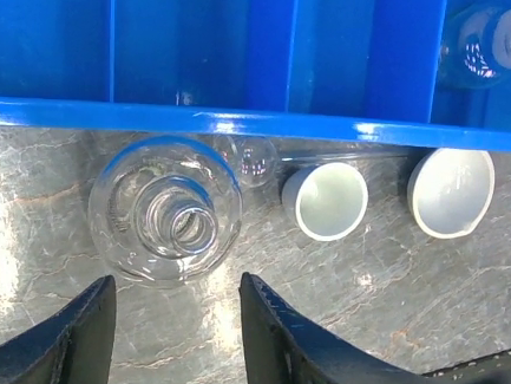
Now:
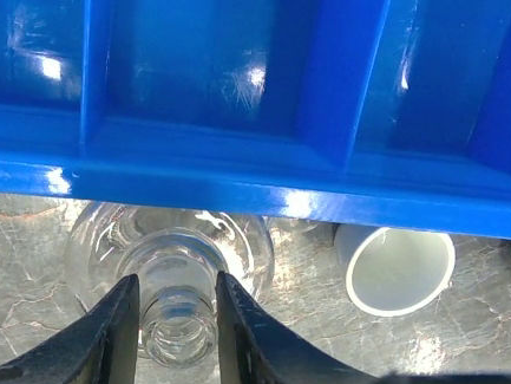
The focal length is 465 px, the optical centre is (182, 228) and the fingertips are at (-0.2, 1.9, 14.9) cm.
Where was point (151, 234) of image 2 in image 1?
[153, 181]
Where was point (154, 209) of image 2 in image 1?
[151, 163]
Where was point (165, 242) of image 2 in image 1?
[165, 183]
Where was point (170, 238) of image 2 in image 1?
[168, 180]
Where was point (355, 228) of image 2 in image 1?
[296, 178]
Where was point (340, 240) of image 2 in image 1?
[286, 195]
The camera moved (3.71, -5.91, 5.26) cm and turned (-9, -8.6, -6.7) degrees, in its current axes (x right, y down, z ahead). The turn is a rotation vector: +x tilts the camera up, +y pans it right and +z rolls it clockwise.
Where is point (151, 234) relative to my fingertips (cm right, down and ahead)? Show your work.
Match in image 1: (153, 181)
Lens distortion: small
With the camera's turn undone = (153, 181) rotated by (9, 8.6, 6.7) degrees = (233, 106)
Shift in y = 106 - 234 = -128 px
Pixels from centre = 106 - 228 = -122 px
Depth = (focal length * move down - pixels from centre * move ahead) / shift = (465 * (-5.91) - (-122) * 5.26) / (-128) = (-2748.15 - (-641.72)) / (-128) = -2106.43 / (-128) = 16.5 cm
Right of the camera = (x - centre x) * depth / focal length = (151 - 182) * 16.5 / 465 = -1.1 cm
Down from the camera = (y - centre y) * depth / focal length = (234 - 228) * 16.5 / 465 = 0.2 cm
From the fingertips = (right, down, depth) - fingertips = (-1.1, 0.2, 16.5) - (-0.2, 1.9, 14.9) = (-0.9, -1.7, 1.6) cm
Between the fingers? no
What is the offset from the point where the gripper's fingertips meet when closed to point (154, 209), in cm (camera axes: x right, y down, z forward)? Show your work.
Match in image 1: (151, 163)
Lens distortion: small
With the camera's turn undone = (151, 163) rotated by (9, 8.6, 6.7) degrees = (234, 87)
Shift in y = 87 - 209 = -122 px
Pixels from centre = 87 - 228 = -141 px
Depth = (focal length * move down - pixels from centre * move ahead) / shift = (465 * (-5.91) - (-141) * 5.26) / (-122) = (-2748.15 - (-741.66)) / (-122) = -2006.49 / (-122) = 16.4 cm
Right of the camera = (x - centre x) * depth / focal length = (154 - 182) * 16.4 / 465 = -1.0 cm
Down from the camera = (y - centre y) * depth / focal length = (209 - 228) * 16.4 / 465 = -0.7 cm
From the fingertips = (right, down, depth) - fingertips = (-1.0, -0.7, 16.4) - (-0.2, 1.9, 14.9) = (-0.8, -2.6, 1.5) cm
Between the fingers? no
